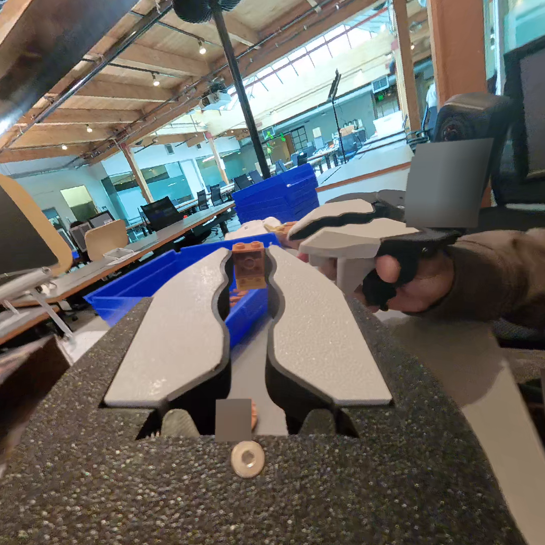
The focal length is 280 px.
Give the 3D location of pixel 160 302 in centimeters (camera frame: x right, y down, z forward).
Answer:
(-3.8, 1.0, 8.9)

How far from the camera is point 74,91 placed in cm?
391.3

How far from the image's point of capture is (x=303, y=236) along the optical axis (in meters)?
0.214

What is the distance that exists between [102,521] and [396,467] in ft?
0.161

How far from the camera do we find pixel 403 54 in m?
4.898

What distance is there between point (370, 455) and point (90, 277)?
2048mm

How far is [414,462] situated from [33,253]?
670 millimetres

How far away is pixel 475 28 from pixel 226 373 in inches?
73.91

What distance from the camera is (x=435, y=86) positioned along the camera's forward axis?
1500 mm

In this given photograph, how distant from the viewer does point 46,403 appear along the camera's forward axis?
0.059 meters

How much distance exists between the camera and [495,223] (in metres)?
1.174

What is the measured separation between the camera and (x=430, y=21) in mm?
1400

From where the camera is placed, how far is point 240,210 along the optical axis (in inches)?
46.79

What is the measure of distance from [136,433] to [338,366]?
0.161ft

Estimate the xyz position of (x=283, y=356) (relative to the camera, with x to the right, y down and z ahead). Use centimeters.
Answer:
(0.2, 2.2, 7.4)

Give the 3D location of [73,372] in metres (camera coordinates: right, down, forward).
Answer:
(-0.050, 0.025, 0.066)

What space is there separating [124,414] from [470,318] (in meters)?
0.326

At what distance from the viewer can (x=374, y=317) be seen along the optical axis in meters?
0.089
